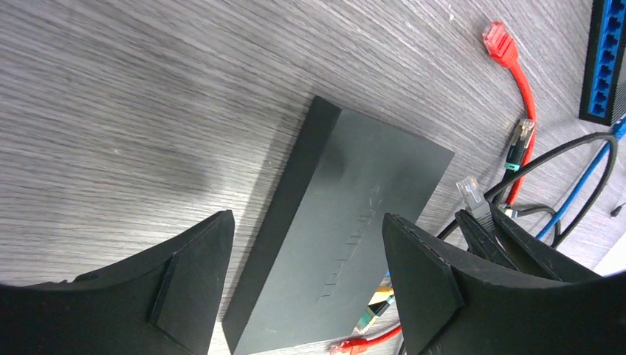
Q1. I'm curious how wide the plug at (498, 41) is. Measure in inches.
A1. Roughly 0.6in

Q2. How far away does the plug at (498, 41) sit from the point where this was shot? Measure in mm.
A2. Roughly 194mm

